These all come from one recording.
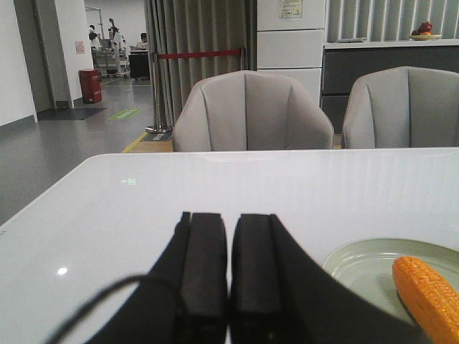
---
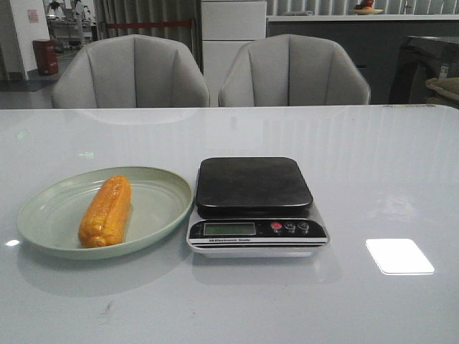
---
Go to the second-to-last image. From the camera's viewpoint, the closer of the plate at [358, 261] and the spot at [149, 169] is the plate at [358, 261].
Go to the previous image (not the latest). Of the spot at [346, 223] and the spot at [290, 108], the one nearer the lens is the spot at [346, 223].
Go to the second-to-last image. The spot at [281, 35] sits 294.1cm from the camera.
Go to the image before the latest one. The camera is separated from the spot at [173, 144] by 101.8cm.
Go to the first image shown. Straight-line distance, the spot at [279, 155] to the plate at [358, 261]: 43.9cm.
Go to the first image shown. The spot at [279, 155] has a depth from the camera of 83.3cm.
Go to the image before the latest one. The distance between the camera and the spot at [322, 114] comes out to 105.9cm.
